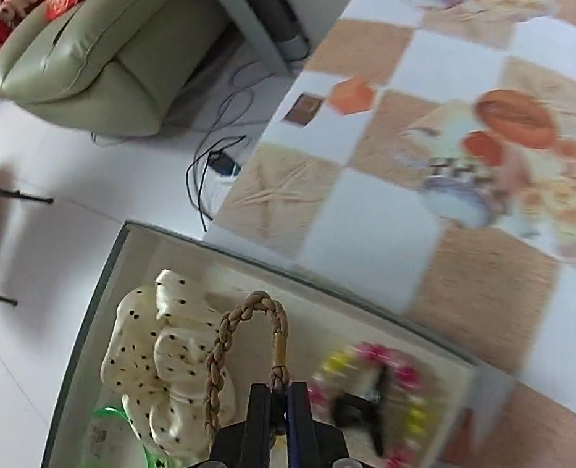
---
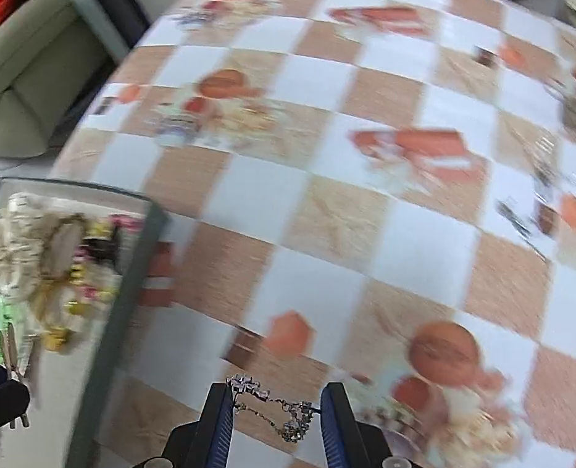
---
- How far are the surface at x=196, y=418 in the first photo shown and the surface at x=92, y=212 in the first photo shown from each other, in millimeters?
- 1209 millimeters
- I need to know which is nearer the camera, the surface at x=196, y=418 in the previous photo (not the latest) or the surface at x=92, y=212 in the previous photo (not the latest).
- The surface at x=196, y=418 in the previous photo (not the latest)
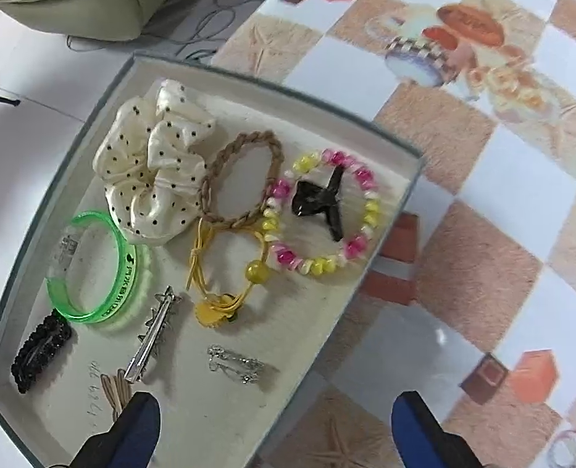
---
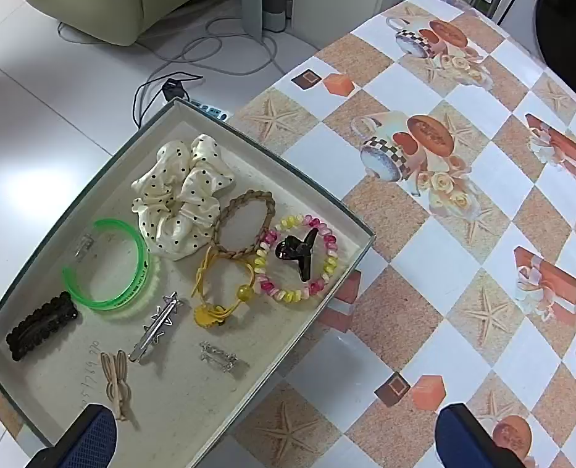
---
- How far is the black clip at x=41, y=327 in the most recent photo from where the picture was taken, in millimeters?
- 268 millimeters
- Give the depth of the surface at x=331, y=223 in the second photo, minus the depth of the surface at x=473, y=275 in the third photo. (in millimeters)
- 77 millimeters
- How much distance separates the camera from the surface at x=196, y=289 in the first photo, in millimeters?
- 185 millimeters
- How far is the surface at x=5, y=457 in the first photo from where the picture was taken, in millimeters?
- 1029 millimeters
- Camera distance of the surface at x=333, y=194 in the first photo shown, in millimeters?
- 215 millimeters
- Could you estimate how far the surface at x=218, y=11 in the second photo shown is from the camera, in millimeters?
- 398 millimeters
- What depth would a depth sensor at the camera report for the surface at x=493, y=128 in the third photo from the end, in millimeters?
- 283 millimeters
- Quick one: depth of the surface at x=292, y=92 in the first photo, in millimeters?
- 253 millimeters
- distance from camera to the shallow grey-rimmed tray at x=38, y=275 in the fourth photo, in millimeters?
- 278 millimeters
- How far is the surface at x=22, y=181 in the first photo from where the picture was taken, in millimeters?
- 1544 millimeters
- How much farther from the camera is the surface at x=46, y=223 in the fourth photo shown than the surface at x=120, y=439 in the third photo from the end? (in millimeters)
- 672 millimeters
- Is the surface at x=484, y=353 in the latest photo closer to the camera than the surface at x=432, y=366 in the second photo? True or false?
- False
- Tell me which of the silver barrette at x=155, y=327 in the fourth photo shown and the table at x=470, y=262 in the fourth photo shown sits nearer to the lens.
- The silver barrette
